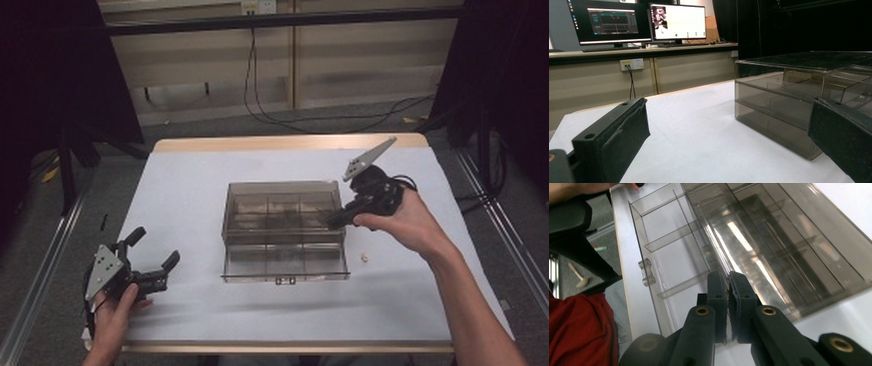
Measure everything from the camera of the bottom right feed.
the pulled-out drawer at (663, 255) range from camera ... 30.2 cm
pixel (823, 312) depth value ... 22.5 cm
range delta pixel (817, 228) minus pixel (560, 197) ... -10.2 cm
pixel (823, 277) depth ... 23.1 cm
